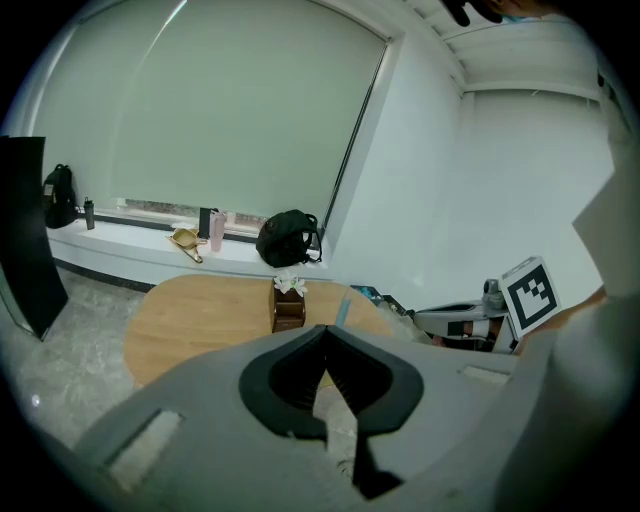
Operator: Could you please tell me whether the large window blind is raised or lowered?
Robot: Lowered
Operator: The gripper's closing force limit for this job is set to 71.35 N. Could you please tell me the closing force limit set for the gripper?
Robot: The gripper's closing force limit is 71.35 N.
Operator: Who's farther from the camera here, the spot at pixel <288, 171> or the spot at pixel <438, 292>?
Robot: the spot at pixel <438, 292>
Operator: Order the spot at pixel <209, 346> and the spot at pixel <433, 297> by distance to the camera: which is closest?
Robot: the spot at pixel <209, 346>
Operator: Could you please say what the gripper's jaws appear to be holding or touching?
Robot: A pale, whitish object with a pointed tip
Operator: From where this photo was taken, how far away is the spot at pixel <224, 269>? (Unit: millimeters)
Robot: 836 mm
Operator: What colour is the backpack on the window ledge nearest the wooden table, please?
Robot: The backpack is black.
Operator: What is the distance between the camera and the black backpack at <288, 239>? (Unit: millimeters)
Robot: 864 mm
